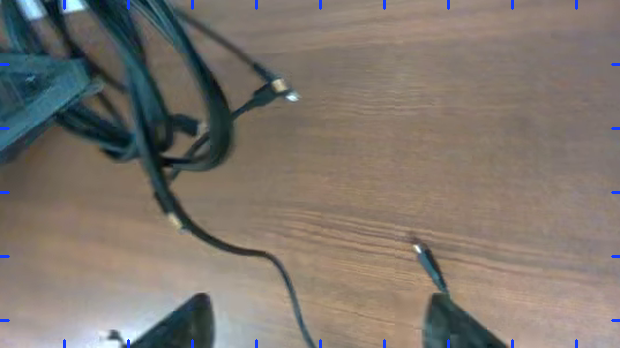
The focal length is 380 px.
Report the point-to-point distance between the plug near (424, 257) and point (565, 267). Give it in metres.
approximately 0.130 m
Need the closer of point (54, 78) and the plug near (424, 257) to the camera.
point (54, 78)
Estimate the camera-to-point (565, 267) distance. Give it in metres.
approximately 0.345 m
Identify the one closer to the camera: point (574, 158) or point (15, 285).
point (574, 158)
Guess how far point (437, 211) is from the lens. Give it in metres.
approximately 0.407 m
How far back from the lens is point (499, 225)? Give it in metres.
approximately 0.378 m
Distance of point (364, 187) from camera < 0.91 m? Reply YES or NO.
YES
